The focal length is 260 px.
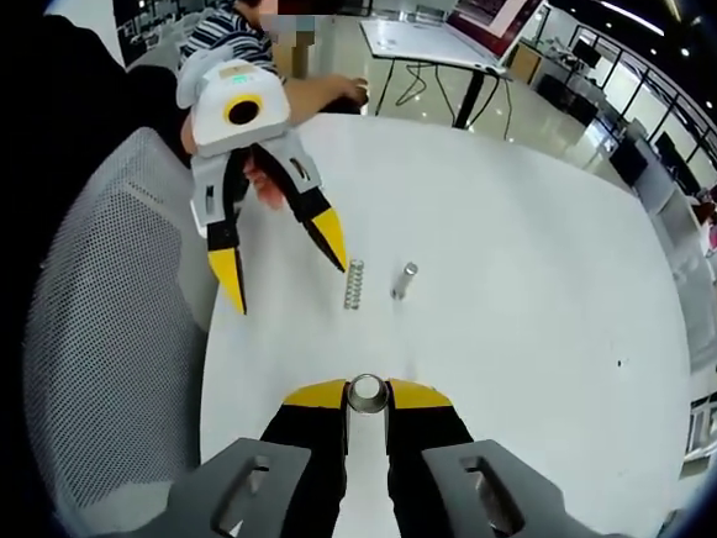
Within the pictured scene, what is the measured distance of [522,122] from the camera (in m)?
2.133

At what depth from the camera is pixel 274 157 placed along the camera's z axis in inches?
7.43

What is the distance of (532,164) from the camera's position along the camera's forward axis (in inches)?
17.00

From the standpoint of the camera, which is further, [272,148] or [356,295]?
[356,295]

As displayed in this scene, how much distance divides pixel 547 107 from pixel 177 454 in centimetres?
479.2

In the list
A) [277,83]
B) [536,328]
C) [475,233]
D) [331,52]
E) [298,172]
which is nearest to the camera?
[277,83]

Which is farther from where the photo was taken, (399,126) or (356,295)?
(399,126)

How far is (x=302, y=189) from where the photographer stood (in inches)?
7.59

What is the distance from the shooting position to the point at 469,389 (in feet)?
0.752

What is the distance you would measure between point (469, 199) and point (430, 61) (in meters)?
0.264

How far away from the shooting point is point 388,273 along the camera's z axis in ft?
0.940

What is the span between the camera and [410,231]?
31.6cm

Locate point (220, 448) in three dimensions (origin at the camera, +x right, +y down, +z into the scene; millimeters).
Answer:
(-134, 175, 183)

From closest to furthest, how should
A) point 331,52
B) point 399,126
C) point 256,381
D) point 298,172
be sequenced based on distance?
point 298,172 < point 256,381 < point 399,126 < point 331,52

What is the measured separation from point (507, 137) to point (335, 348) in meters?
2.472

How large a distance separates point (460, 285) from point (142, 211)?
1.165ft

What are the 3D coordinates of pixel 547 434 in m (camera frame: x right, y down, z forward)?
(0.223, 0.196, 0.200)

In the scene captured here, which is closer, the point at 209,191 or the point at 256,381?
the point at 209,191

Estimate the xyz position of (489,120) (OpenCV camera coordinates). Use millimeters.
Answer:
(1247, -1416, 1973)

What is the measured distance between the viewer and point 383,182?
1.161ft

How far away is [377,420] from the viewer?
0.697ft

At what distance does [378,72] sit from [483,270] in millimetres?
2358

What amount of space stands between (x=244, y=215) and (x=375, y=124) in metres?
0.290
